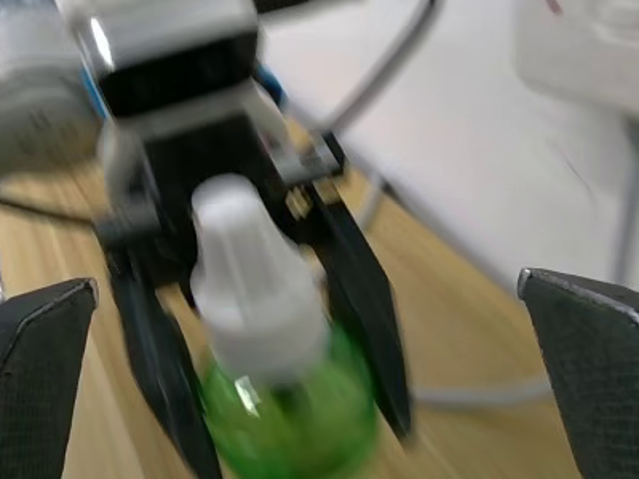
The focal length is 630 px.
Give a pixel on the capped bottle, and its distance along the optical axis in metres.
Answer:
(281, 399), 0.149 metres

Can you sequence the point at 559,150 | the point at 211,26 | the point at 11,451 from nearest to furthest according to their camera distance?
the point at 11,451 → the point at 211,26 → the point at 559,150

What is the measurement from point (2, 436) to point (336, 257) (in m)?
0.128

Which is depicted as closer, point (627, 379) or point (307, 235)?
point (627, 379)

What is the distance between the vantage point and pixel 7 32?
224 millimetres

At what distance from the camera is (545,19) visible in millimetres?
221

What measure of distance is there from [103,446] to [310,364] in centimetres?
27.3

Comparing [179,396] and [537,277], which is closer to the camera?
[537,277]

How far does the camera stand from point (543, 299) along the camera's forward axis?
10.2 cm

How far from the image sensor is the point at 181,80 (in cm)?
15.9

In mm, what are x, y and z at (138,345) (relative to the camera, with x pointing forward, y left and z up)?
(167, 50, -29)

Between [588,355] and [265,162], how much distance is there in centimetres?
11.5

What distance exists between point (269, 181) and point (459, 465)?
21.9 cm

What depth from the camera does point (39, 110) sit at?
8.82 inches

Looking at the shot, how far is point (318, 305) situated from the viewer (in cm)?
14.8

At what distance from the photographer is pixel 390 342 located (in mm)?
165

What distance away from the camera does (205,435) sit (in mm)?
157

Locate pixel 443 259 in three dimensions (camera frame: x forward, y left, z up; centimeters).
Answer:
(42.3, -8.1, -1.4)
